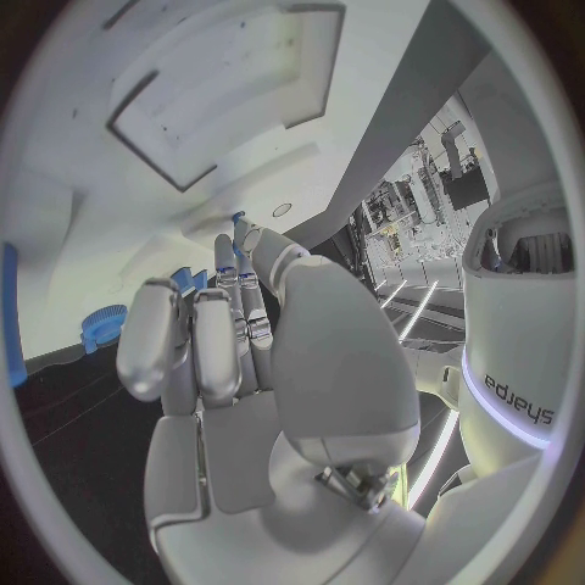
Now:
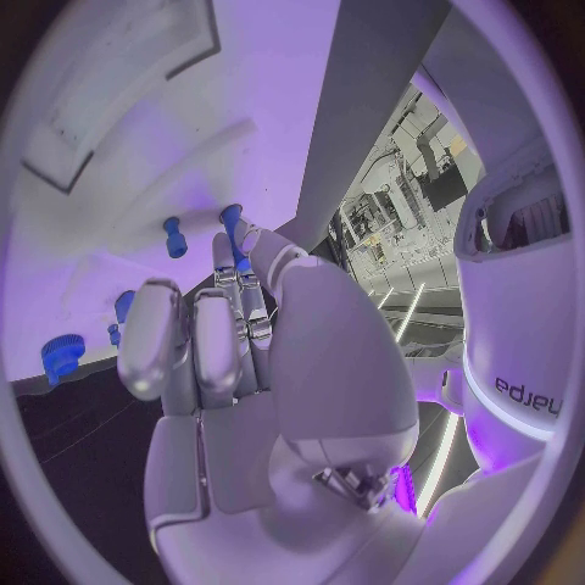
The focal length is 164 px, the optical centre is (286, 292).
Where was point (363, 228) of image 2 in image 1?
[381, 216]
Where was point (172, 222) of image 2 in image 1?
[240, 216]
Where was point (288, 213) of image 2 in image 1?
[321, 207]
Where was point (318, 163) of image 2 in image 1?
[354, 170]
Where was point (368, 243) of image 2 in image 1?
[385, 232]
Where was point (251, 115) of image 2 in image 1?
[317, 141]
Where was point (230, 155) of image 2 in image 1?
[294, 168]
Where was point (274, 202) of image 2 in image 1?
[314, 200]
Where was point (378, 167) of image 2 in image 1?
[401, 158]
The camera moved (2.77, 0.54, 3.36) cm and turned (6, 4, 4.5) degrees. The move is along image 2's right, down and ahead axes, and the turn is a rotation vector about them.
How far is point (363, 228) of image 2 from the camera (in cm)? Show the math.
Same point in image 1: (381, 216)
Lens distortion: too large to triangulate
Depth by eye ~ 330.0 cm
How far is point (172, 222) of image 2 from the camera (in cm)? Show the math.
Same point in image 1: (240, 216)
Lens distortion: too large to triangulate
Depth by eye ~ 9.1 cm
